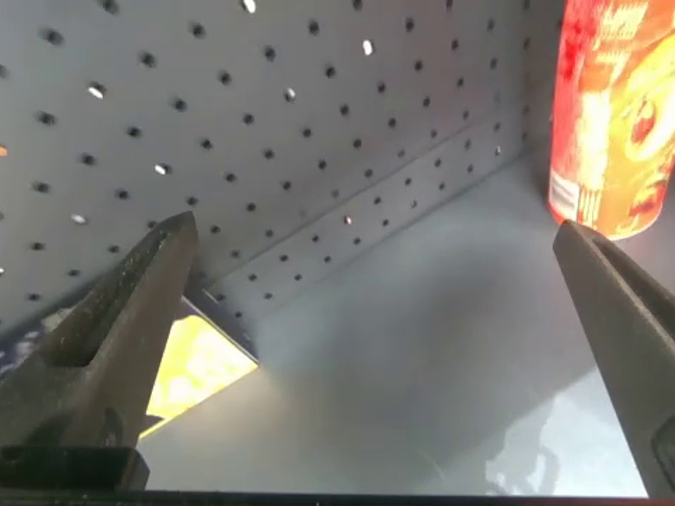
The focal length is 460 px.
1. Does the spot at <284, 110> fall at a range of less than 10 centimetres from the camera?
nope
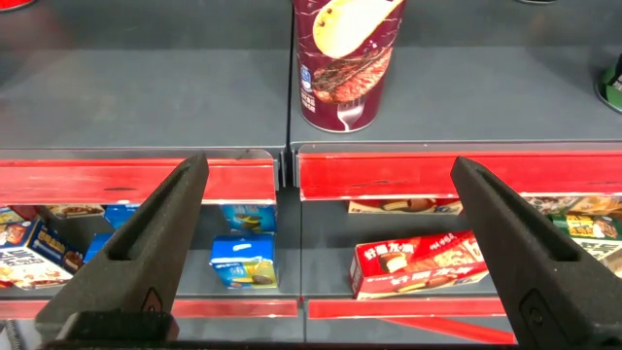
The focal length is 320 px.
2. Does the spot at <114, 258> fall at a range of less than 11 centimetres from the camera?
yep
